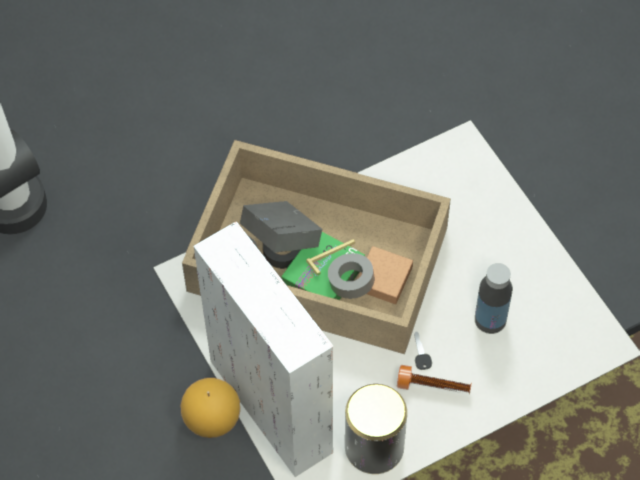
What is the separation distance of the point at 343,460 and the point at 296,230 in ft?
0.990

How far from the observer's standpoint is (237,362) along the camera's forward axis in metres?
1.916

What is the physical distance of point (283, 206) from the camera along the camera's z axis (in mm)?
2119

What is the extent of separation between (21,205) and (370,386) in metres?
0.558

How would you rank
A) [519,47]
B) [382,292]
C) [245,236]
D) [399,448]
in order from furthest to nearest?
[519,47], [382,292], [399,448], [245,236]

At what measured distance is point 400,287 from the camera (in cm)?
207.9

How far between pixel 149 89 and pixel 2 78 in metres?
0.213

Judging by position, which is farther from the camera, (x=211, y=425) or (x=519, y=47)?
(x=519, y=47)

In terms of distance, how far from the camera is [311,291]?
206.7 cm

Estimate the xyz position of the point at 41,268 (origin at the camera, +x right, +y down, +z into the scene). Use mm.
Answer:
(-370, 38, 2128)

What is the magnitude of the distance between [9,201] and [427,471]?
1.037 m

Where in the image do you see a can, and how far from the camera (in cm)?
(375, 428), 188.2 cm

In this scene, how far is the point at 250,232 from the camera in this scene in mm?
2089

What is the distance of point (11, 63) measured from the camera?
7.563ft

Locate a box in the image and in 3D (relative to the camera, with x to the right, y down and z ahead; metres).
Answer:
(267, 348), at (-0.057, 0.119, 1.750)

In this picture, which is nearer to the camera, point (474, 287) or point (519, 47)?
point (474, 287)

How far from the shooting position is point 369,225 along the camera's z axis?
2152 mm

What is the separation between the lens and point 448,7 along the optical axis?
92.62 inches

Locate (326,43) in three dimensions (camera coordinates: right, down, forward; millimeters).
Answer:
(9, -285, 2320)
